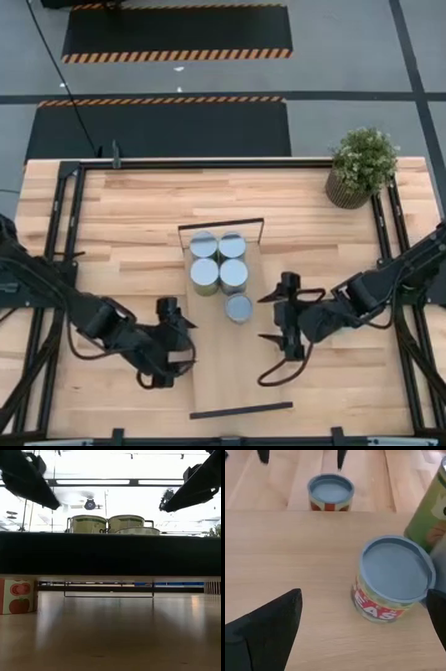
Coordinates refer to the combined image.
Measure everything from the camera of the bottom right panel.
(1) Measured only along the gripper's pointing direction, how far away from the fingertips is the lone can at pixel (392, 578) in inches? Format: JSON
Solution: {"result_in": 2.0}
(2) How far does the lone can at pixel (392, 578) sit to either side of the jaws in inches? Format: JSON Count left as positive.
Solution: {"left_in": -1.0}
